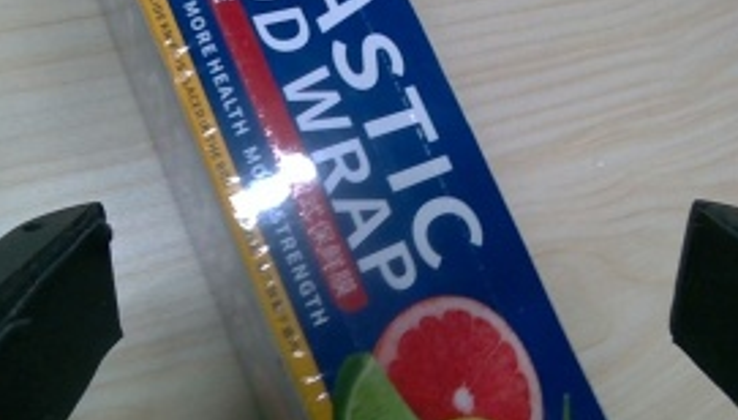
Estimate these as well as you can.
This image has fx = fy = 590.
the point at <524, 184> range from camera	17.7 cm
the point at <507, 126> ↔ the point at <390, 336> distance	10.1 cm
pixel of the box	<344, 173>
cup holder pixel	Not found
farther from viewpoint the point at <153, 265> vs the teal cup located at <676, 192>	Not in frame
